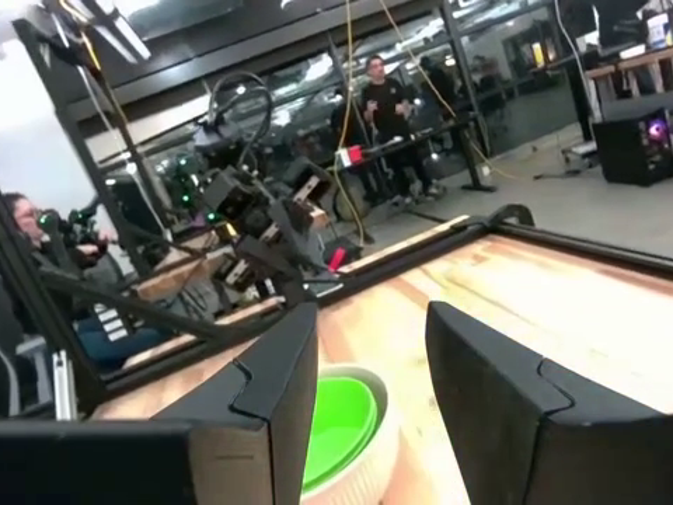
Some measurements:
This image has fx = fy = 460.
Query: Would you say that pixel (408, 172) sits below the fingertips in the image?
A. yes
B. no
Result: B
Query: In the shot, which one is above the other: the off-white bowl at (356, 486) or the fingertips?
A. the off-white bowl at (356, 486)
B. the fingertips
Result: B
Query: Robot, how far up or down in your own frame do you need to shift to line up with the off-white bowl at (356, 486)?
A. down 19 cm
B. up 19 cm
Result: A
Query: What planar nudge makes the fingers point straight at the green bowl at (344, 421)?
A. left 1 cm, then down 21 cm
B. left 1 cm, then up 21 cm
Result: A
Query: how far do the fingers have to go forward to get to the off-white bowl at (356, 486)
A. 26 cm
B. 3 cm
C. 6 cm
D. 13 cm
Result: D
